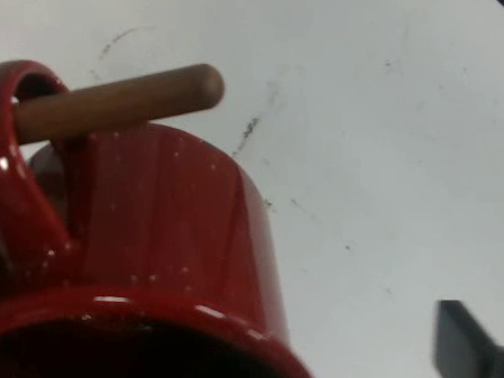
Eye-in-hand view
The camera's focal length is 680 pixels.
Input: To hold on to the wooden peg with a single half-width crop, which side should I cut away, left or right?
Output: right
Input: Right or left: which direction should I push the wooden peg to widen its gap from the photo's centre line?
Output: left
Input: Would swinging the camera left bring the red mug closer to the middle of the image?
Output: yes
